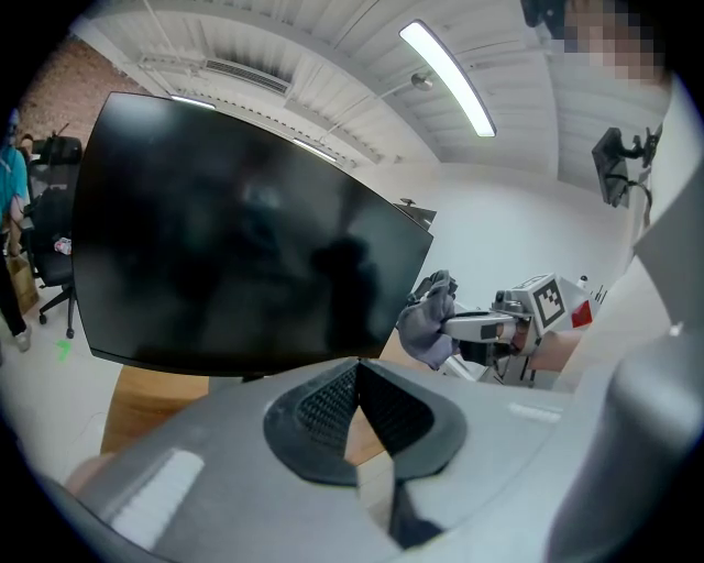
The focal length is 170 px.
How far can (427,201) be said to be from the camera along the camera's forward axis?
225.0 centimetres

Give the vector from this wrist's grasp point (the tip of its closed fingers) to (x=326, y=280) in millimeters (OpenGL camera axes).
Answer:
(-51, 52, -145)

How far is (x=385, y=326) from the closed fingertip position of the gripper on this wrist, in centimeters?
28.4

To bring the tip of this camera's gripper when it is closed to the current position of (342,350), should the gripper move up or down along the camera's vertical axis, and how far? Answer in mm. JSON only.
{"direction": "down", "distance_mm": 92}

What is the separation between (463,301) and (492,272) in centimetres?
45.6

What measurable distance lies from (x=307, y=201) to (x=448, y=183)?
104.46 inches

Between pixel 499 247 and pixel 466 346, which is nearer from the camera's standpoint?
pixel 466 346

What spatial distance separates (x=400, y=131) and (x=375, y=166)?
133.7 cm

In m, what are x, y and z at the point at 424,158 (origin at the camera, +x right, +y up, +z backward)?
(1.270, 2.194, -2.479)

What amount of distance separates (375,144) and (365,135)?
0.29 metres

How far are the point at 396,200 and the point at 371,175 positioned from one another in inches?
49.47

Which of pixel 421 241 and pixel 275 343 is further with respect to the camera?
pixel 421 241

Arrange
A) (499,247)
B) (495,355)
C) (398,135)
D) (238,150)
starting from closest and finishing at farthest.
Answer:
(238,150) → (495,355) → (499,247) → (398,135)

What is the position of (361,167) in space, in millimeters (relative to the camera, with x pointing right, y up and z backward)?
(197, 2881, -3775)

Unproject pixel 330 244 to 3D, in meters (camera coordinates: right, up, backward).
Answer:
(-0.034, 0.052, -0.238)

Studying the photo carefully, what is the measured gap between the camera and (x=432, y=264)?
2.05 meters

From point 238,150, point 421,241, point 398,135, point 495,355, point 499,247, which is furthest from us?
point 398,135

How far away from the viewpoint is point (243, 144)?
13.4cm

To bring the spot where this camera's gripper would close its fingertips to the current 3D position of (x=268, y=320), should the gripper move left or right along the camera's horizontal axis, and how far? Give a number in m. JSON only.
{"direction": "left", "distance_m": 0.131}

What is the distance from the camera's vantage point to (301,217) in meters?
0.20

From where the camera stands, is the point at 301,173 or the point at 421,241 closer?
the point at 301,173

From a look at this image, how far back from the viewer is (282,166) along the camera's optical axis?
16.6cm

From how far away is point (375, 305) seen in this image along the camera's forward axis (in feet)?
1.10

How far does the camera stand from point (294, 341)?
258 millimetres

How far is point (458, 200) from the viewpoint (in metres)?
1.89

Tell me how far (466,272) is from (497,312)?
1.85 metres

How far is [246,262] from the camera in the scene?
183 mm
